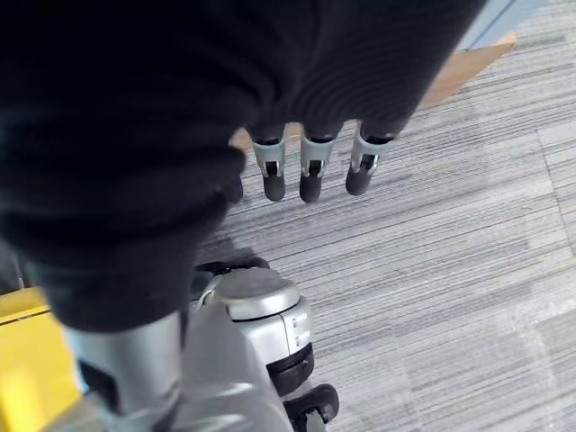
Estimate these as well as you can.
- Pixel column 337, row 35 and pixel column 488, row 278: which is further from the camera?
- Pixel column 488, row 278
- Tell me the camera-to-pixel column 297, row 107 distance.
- ~0.093 m
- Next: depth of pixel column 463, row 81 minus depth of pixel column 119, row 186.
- ~0.503 m
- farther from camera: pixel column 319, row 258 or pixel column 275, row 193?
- Pixel column 319, row 258
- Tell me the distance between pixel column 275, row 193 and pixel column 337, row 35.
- ~0.181 m
